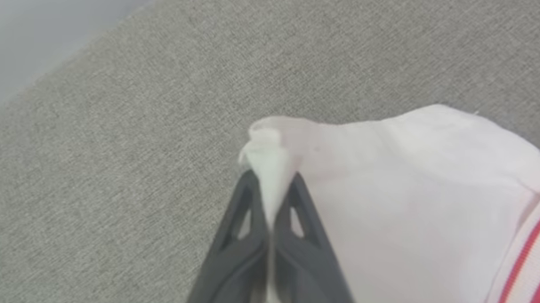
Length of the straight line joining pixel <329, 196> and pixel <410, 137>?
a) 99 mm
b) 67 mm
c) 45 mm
c)

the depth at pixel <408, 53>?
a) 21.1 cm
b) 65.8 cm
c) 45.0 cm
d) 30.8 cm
a)

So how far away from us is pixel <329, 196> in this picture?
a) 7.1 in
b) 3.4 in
a)

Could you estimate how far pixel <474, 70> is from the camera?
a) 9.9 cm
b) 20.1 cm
b)

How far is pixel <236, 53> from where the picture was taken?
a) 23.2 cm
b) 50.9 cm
a)

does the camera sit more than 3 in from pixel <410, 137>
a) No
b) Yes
b)

